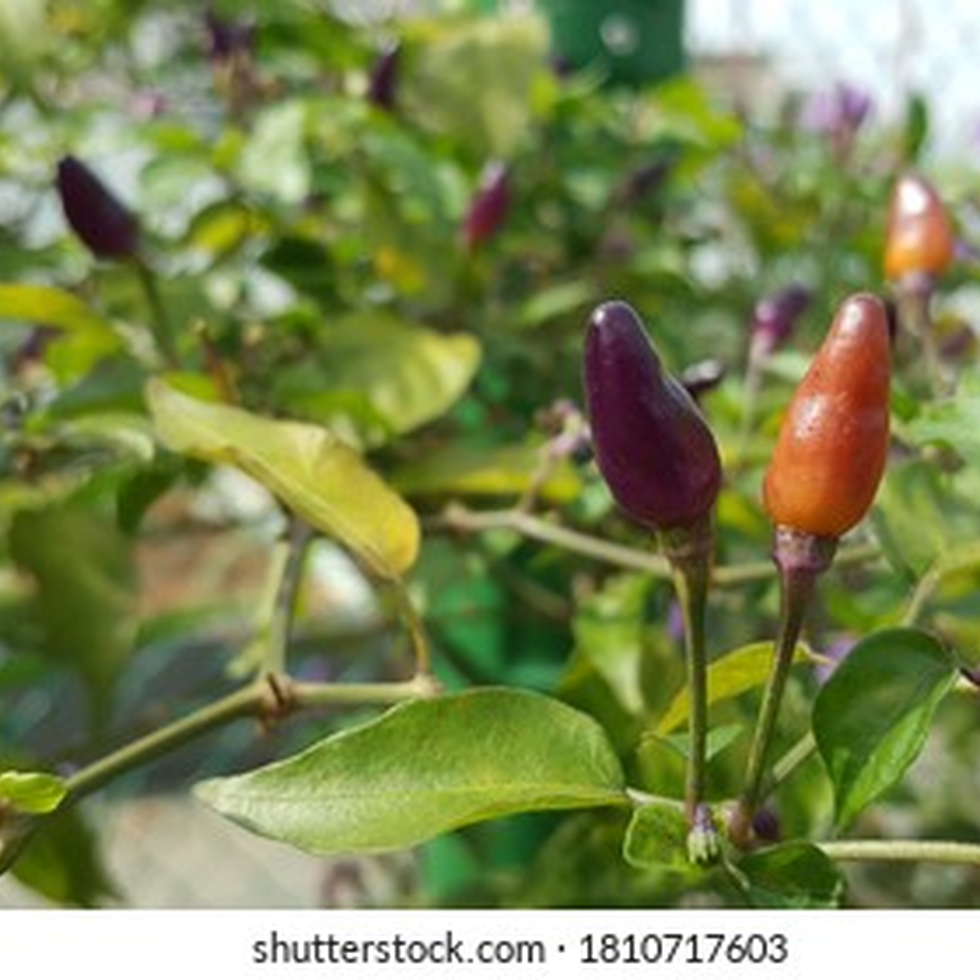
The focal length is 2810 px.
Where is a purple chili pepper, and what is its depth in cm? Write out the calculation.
Position in the image: (645, 425)
Edge pixels: (600, 306), (687, 526)
Span in the image = √((687 − 600)² + (526 − 306)²) = 237 px
Physical span ≈ 2.3 cm
Distance from the camera = focal length × physical span ÷ span in the image = 2810 × 2.3 ÷ 237 = 27.3 cm
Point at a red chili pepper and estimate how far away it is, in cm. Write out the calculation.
Position in the image: (834, 428)
Edge pixels: (806, 533), (869, 295)
Span in the image = √((869 − 806)² + (533 − 295)²) = 246 px
Physical span ≈ 2.4 cm
Distance from the camera = focal length × physical span ÷ span in the image = 2810 × 2.4 ÷ 246 = 27.4 cm
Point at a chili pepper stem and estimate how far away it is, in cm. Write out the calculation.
Position in the image: (694, 621)
Edge pixels: (691, 526), (701, 862)
Span in the image = √((701 − 691)² + (862 − 526)²) = 336 px
Physical span ≈ 3.4 cm
Distance from the camera = focal length × physical span ÷ span in the image = 2810 × 3.4 ÷ 336 = 28.4 cm
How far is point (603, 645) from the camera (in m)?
0.41
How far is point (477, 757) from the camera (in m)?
0.29
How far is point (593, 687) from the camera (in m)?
0.41
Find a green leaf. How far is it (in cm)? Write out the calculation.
Position in the image: (428, 775)
Edge pixels: (211, 806), (607, 743)
Span in the image = √((607 − 211)² + (806 − 743)²) = 401 px
Physical span ≈ 4.1 cm
Distance from the camera = focal length × physical span ÷ span in the image = 2810 × 4.1 ÷ 401 = 28.7 cm
